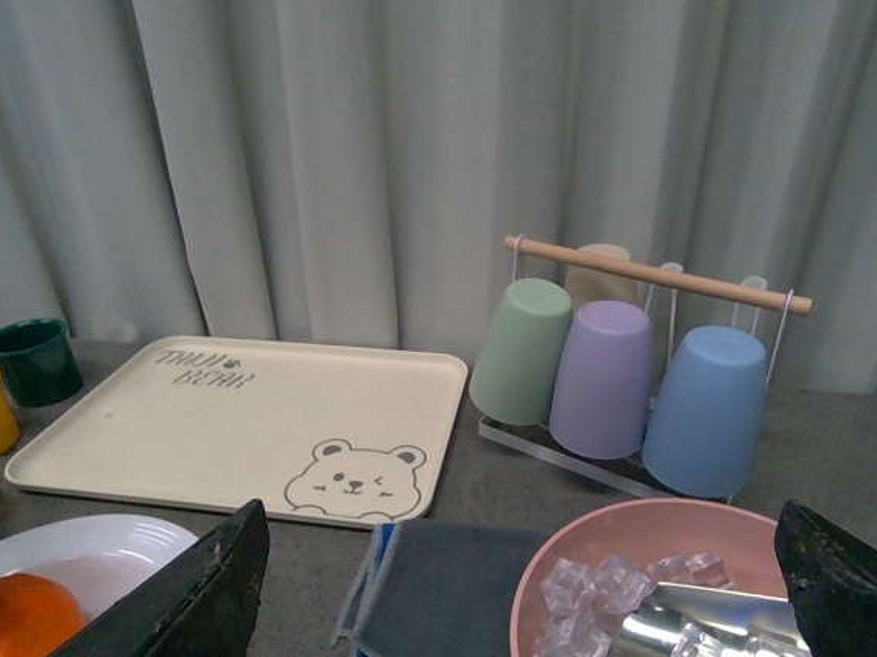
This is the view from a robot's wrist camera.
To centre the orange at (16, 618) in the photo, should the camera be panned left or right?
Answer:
Left
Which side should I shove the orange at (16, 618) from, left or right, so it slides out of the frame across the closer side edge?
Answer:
Right
